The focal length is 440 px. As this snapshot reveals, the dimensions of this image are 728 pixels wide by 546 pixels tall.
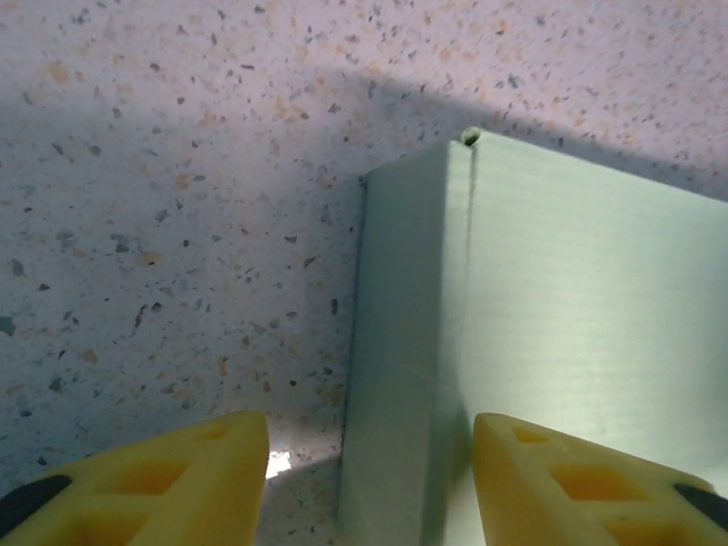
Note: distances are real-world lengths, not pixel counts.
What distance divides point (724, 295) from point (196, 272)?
0.160 metres

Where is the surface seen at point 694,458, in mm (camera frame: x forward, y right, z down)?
(134, 101, 57)

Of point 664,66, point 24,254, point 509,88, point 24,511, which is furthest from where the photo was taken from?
point 664,66

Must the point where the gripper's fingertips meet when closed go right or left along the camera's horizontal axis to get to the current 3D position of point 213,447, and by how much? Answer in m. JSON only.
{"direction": "left", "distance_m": 0.026}

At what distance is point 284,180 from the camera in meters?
0.115

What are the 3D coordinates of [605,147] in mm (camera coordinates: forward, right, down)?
(170, 94, -48)

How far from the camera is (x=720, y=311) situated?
140 millimetres

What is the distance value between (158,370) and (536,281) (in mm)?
90

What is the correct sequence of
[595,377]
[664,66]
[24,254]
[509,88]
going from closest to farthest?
[24,254]
[595,377]
[509,88]
[664,66]

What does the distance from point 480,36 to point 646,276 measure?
3.52 inches

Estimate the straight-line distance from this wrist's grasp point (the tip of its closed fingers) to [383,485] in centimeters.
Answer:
1.7

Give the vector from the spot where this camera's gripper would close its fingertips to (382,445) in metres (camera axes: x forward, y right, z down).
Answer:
(0.011, 0.003, 0.006)

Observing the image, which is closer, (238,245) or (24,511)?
(24,511)

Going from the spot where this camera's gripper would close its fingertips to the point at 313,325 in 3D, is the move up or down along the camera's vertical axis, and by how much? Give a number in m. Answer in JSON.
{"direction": "up", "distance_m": 0.020}

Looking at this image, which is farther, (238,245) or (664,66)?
(664,66)

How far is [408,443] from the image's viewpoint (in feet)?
0.308

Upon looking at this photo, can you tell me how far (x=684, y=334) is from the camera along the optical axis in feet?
0.427

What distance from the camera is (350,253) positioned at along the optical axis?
0.406 feet

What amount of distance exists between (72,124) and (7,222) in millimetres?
24

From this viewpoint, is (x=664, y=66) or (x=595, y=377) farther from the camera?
(x=664, y=66)

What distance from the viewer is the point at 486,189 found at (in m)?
0.092

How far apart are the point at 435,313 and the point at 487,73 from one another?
9.4cm

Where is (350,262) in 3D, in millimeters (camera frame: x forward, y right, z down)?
(124, -4, -3)

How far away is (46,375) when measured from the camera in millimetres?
93

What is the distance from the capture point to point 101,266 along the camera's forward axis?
3.82 inches

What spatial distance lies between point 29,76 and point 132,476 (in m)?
0.082

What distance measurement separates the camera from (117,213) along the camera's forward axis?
9.8 cm
